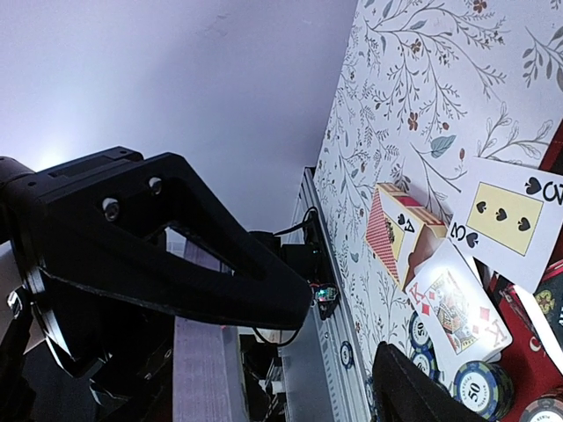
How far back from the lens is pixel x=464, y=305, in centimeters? Approximately 17.1 cm
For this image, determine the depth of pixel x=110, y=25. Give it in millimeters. Approximately 388 mm
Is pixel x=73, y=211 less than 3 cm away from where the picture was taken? Nope
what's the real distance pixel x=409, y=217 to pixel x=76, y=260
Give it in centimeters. Approximately 22.2 cm
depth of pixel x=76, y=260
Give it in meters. Approximately 0.064 m
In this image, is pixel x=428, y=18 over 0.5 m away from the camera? Nope
